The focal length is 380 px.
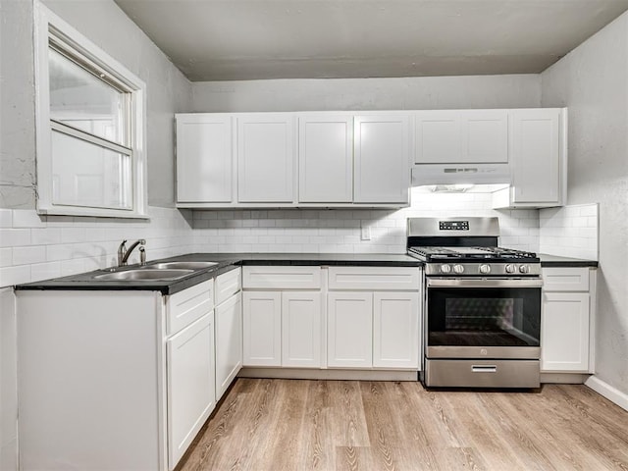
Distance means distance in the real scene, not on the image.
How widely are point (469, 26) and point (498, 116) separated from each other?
77 cm

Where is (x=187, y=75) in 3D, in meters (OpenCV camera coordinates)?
(-1.13, -1.44, 3.39)

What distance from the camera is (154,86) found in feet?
9.33

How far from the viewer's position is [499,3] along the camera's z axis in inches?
92.4

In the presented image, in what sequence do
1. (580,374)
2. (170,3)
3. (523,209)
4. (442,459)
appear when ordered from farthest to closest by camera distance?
(523,209) → (580,374) → (170,3) → (442,459)

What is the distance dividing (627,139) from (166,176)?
3.28 meters

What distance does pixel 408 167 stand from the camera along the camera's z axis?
308 centimetres

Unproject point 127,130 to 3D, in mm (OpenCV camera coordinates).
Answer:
(-1259, -704, 2555)

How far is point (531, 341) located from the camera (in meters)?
2.71

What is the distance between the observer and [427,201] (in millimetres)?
3434

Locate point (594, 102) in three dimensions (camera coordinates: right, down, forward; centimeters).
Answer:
(205, -97, 277)

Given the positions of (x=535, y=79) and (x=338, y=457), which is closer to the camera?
(x=338, y=457)

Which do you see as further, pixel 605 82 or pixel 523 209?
pixel 523 209

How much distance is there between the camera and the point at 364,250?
3473 millimetres

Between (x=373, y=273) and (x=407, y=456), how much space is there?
122 cm

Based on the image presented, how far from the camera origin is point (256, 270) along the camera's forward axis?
2.87m

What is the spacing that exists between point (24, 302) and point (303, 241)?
2.21 metres

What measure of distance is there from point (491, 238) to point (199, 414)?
274 cm

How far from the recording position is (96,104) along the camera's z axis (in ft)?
7.46

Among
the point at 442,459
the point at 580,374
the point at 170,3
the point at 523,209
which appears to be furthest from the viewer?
the point at 523,209

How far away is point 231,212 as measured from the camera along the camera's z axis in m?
3.52

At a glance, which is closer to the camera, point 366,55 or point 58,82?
point 58,82

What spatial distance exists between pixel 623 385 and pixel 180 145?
3662 mm
